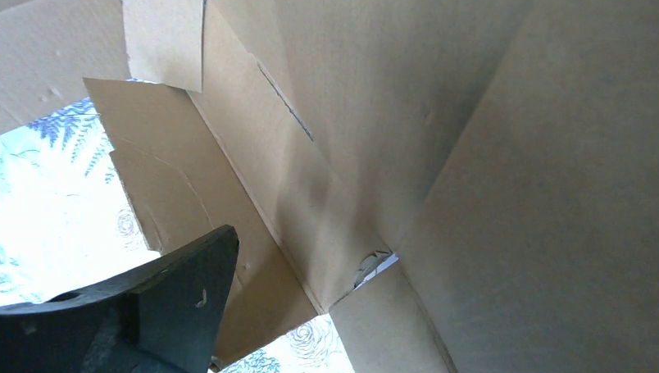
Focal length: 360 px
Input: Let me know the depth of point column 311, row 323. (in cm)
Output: 20.2 centimetres
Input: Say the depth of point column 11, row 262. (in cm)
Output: 28.8 centimetres
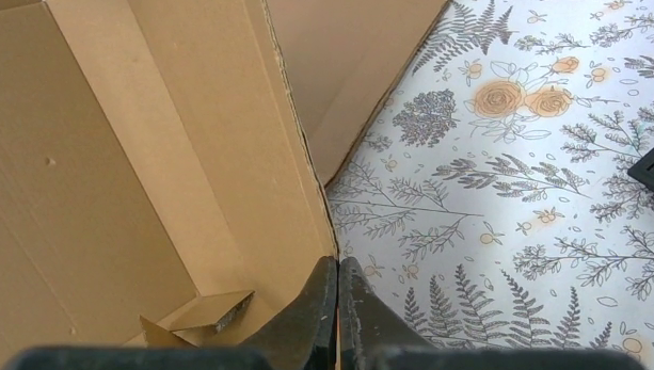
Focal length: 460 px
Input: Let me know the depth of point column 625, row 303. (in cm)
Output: 25.6 centimetres
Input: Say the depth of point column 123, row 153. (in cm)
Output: 29.1 centimetres
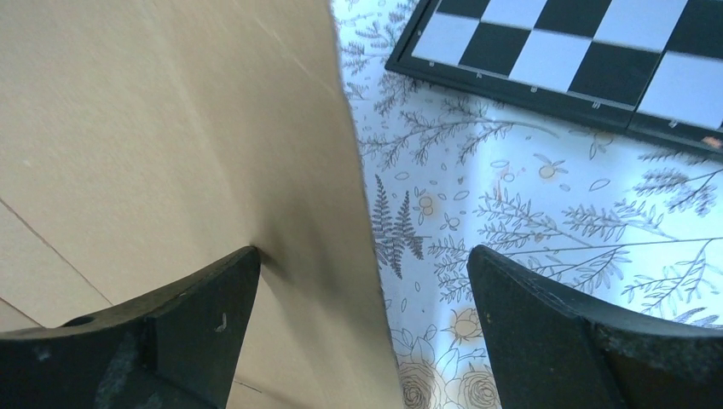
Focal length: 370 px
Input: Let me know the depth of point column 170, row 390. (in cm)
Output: 8.3 centimetres
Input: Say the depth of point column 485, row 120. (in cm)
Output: 25.2 centimetres
